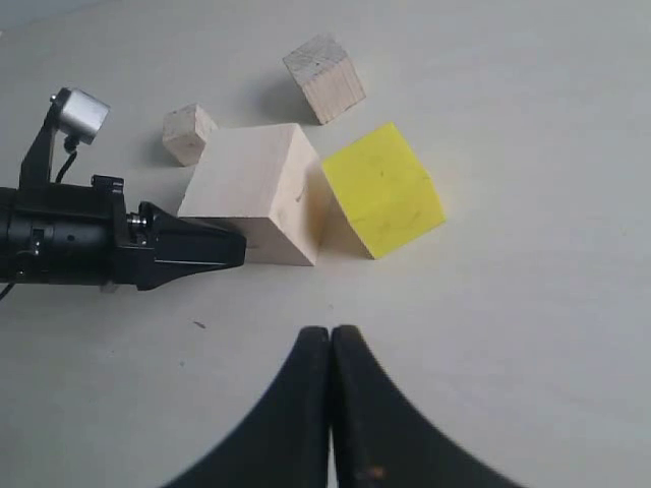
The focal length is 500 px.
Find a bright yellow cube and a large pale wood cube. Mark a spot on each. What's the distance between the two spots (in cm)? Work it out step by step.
Bright yellow cube: pixel (382, 187), depth ≈ 33.4 cm
Large pale wood cube: pixel (258, 183), depth ≈ 35.3 cm
Gap across the image ≈ 8.5 cm
Depth gap = 35.3 − 33.4 = 1.9 cm
Straight-line distance = √(gap across the image² + depth gap²) = √(8.5² + 1.9²) = 8.7 cm
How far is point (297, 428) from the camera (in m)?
0.075
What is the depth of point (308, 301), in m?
0.386
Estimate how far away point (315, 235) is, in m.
0.402
